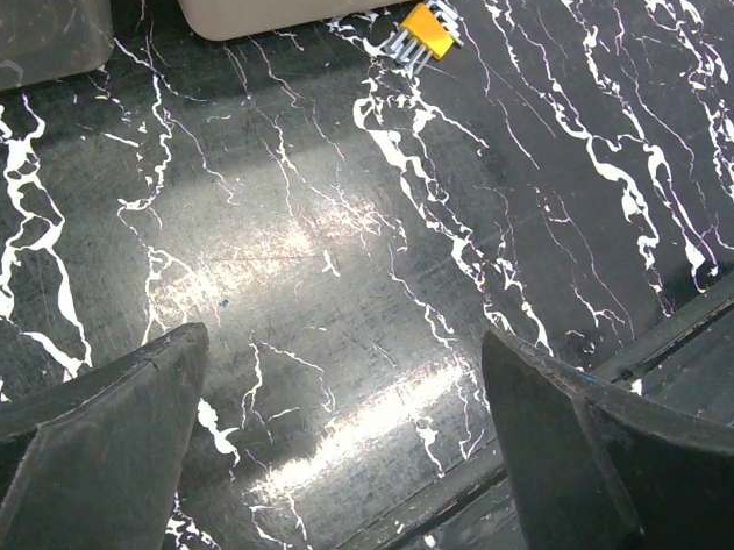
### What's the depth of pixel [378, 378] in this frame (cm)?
27.5 centimeters

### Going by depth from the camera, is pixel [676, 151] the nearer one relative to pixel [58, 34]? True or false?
false

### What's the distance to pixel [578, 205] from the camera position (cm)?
34.3 centimeters

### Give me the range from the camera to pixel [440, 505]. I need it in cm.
27.2 centimeters

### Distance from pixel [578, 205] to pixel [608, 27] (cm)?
15.5 centimeters

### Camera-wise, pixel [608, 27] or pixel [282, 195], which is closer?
pixel [282, 195]

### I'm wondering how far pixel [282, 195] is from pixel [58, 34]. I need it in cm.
12.6 centimeters

